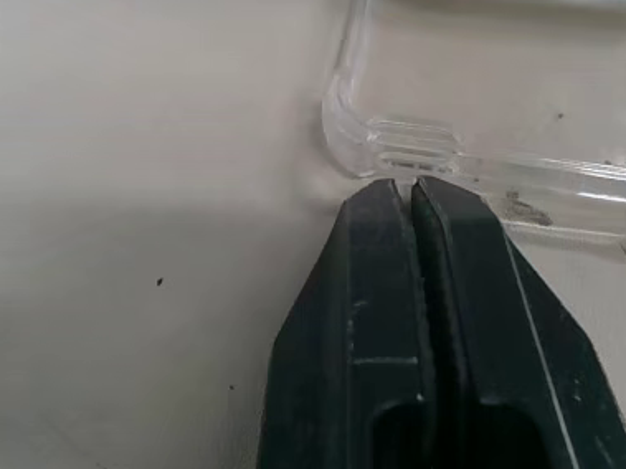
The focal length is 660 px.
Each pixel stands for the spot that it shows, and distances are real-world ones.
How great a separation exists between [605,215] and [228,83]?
68mm

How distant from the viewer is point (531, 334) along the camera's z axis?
0.210ft

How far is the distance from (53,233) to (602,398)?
0.084 meters

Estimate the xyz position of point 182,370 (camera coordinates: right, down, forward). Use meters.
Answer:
(-0.018, 0.019, 0.096)

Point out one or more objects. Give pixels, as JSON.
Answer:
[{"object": "clear case", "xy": [514, 129]}]

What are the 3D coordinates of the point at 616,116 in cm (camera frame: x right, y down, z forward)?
(5.2, -2.0, 10.7)

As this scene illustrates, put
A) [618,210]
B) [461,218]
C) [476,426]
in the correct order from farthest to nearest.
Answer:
1. [618,210]
2. [461,218]
3. [476,426]

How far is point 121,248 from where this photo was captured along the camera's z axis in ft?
0.345

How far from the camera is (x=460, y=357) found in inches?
2.42

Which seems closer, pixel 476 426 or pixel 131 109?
pixel 476 426

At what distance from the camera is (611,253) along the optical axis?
0.099m

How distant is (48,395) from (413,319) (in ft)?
0.192

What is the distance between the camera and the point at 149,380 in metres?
0.096

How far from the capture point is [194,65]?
119 millimetres

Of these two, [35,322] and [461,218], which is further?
[35,322]

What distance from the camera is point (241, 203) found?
107 mm

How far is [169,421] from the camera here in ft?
0.305

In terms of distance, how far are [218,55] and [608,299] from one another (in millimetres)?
78
